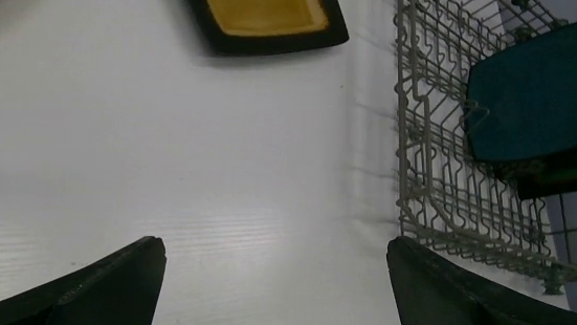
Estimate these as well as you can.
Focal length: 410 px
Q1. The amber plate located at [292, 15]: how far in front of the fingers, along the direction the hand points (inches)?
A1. 14.4

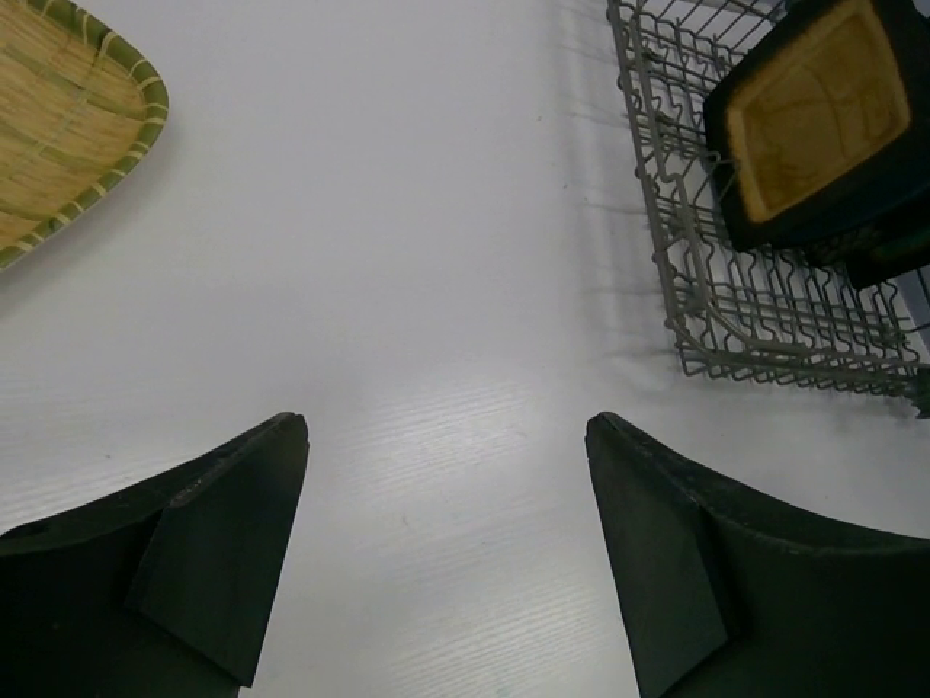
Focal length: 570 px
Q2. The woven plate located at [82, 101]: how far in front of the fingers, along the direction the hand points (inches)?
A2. 10.0

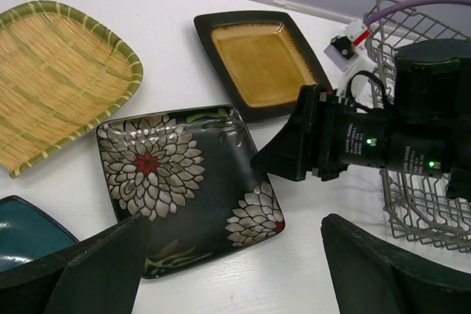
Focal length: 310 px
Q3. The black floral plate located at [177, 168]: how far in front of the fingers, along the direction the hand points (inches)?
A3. 7.2

